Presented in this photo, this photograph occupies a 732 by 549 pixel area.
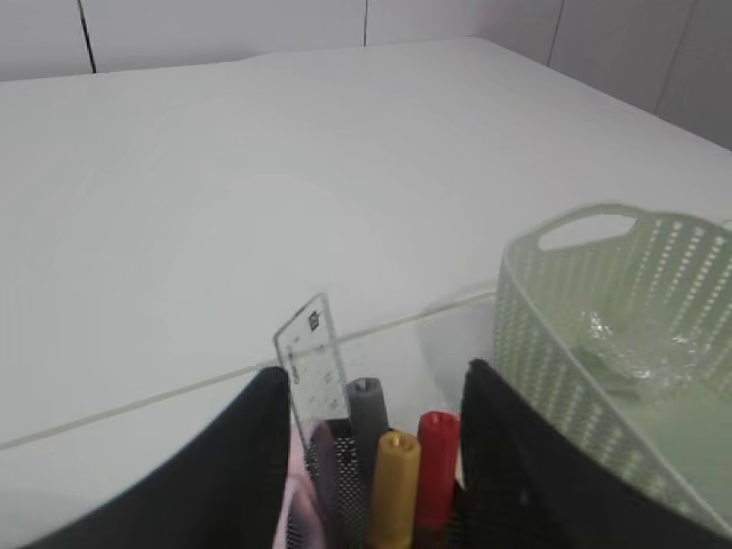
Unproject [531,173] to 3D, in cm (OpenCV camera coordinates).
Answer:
(16.9, -8.5, 57.9)

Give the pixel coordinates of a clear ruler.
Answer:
(316, 367)

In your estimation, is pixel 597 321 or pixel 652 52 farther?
pixel 652 52

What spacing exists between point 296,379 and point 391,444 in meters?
0.033

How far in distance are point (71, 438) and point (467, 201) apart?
1.205ft

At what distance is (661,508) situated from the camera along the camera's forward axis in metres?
0.070

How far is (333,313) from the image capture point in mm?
393

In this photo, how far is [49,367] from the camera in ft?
1.123

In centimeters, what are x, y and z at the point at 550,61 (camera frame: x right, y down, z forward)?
(34.5, -36.5, 106.3)

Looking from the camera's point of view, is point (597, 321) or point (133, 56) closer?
point (597, 321)

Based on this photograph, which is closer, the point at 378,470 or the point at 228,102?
the point at 378,470

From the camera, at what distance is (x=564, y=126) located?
680 mm

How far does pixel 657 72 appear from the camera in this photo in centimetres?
119.1

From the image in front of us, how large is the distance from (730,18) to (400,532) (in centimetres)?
123.8

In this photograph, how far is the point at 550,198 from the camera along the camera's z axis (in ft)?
1.772

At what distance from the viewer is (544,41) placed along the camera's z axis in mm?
1034

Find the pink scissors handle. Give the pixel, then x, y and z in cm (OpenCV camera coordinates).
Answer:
(300,503), at (-1.9, 7.0, 16.1)

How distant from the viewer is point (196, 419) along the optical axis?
31.8 cm

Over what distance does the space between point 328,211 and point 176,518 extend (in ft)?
1.443
